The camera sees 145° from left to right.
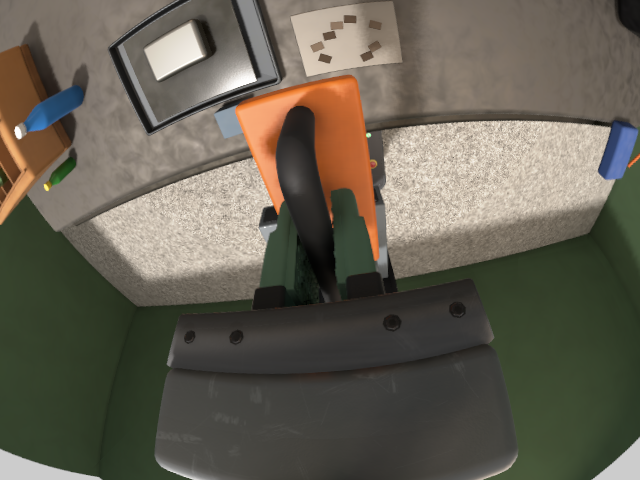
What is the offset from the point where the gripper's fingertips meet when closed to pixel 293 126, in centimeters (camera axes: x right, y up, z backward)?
(-1.2, 3.1, 4.6)

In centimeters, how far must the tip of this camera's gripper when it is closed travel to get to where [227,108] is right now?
49.8

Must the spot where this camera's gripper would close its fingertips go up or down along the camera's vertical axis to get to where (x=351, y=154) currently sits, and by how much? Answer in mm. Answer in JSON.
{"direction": "up", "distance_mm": 34}

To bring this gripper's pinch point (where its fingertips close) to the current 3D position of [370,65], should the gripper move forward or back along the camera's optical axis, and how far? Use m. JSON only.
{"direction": "forward", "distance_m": 0.323}

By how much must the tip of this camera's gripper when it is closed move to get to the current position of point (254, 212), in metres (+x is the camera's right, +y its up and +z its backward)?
(-0.448, 0.178, -1.547)

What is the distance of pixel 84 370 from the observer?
1.633 metres

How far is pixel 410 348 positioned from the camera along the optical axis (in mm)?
54

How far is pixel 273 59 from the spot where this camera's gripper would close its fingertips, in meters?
0.472

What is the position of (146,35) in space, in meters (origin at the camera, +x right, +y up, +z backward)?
(-0.384, 0.453, -0.333)

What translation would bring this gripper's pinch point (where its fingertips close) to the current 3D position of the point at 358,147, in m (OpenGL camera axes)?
(0.018, 0.037, 0.010)

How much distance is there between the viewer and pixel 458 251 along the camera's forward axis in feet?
6.614

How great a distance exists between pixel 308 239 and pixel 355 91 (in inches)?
2.77

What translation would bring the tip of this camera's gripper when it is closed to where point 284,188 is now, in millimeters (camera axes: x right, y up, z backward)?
(-14, 7, 50)

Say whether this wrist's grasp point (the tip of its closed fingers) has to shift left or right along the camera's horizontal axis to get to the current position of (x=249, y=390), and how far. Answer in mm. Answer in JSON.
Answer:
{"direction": "left", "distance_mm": 20}

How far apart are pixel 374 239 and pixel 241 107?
0.382 ft

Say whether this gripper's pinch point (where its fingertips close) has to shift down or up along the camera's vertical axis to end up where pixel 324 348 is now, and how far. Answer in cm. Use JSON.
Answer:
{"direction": "down", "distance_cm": 3.7}

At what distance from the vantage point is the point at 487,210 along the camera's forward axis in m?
1.677

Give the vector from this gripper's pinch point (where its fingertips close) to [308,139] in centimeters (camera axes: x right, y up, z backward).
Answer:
(-0.6, 2.5, 5.0)

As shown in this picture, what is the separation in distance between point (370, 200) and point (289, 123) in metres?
0.073

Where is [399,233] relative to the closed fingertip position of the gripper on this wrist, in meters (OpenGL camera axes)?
(0.598, 0.039, -1.715)
